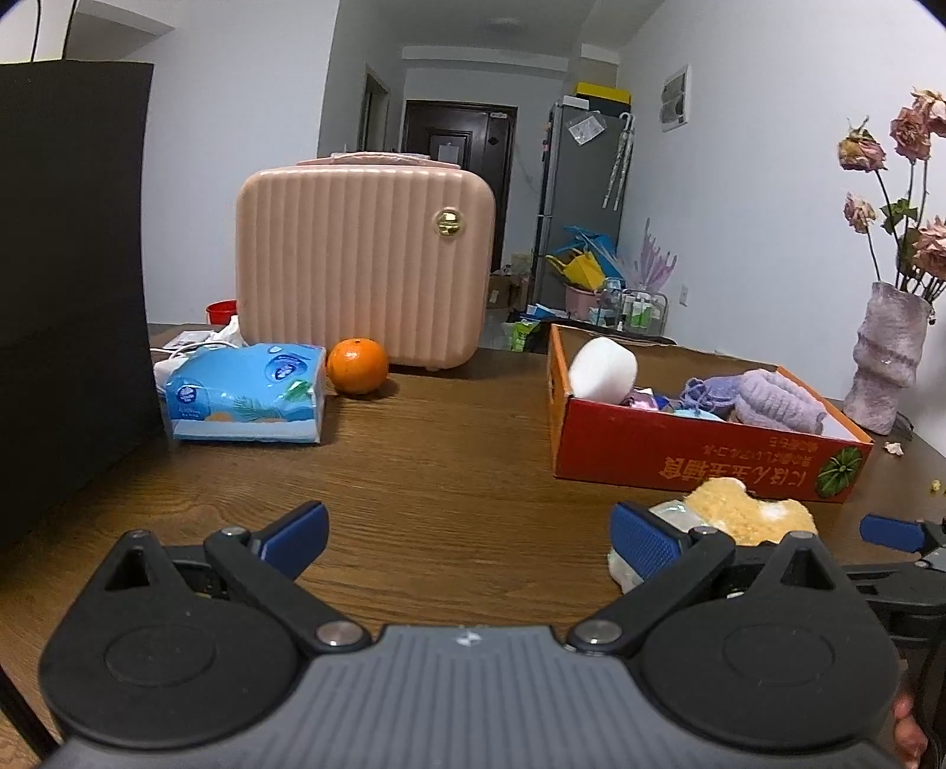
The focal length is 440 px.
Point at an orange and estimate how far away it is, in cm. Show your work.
Location: (356, 367)
Edge pixels: (357, 338), (357, 394)
Apparent size = 394 - 338 = 56 px
Real size ~ 5.9 cm
Distance = focal length * real size / apparent size = 440 * 5.9 / 56 = 46.4 cm
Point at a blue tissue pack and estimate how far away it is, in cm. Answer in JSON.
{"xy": [258, 391], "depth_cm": 33.0}
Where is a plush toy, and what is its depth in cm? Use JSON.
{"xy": [721, 503], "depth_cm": 24.7}
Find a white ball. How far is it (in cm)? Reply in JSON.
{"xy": [602, 372], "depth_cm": 36.2}
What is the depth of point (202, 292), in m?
2.648
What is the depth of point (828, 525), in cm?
29.5
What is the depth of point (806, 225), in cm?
94.5
